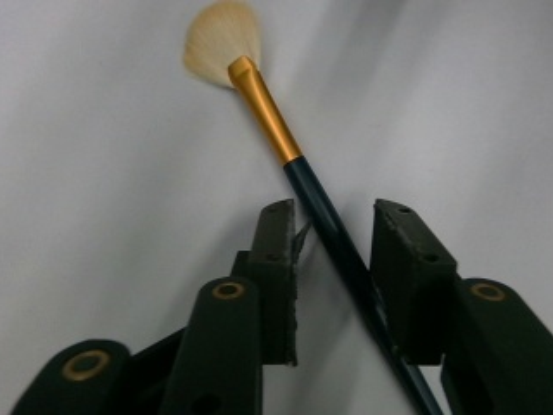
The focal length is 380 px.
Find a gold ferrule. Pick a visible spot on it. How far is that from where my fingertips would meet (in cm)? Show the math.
Where the fingertips would meet: pixel (336, 229), depth ~ 11.2 cm
Gold ferrule: pixel (244, 75), depth ~ 11.2 cm
Forward = object depth - fingertip depth = 11.2 - 11.2 = 0.0 cm
Right of the fingertips ~ -2.7 cm
Down from the fingertips ~ -4.6 cm
Straight-line distance = sqrt(forward**2 + right**2 + down**2) = sqrt(0.0**2 + (-2.7)**2 + (-4.6)**2) = 5.3 cm
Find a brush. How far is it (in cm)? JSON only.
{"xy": [222, 56], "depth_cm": 11.3}
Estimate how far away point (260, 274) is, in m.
0.07
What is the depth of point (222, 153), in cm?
11.4
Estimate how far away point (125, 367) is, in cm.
5.6
